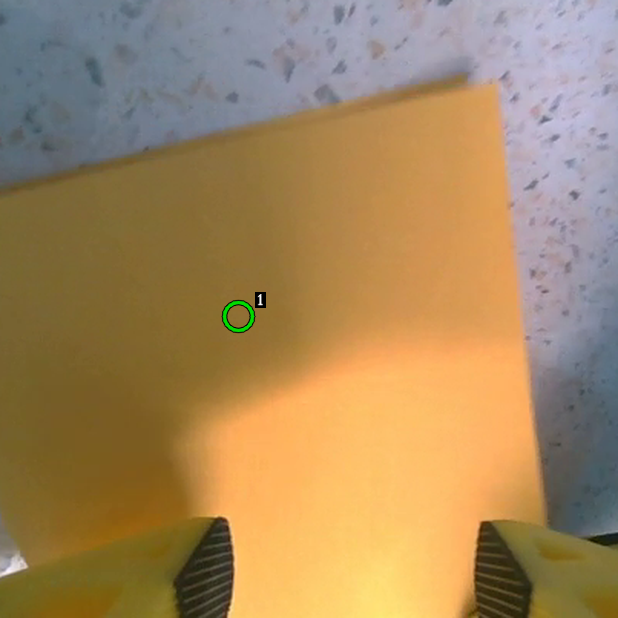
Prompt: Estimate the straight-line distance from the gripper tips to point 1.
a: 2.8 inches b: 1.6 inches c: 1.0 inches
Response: b

